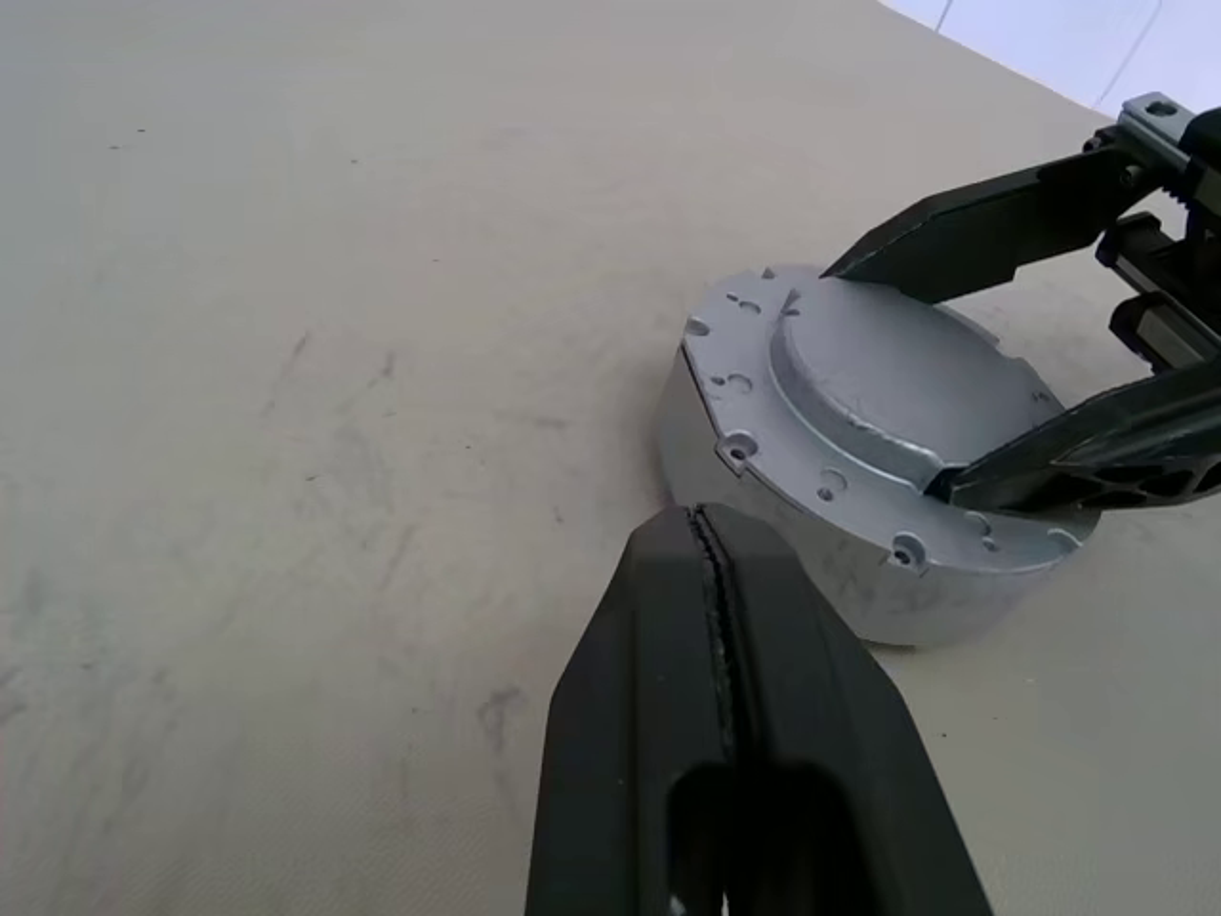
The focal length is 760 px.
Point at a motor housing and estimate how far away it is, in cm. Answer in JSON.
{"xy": [867, 487], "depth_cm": 13.9}
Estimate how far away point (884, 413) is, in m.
0.14
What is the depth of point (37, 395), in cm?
15.3
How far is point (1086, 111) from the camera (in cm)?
47.9
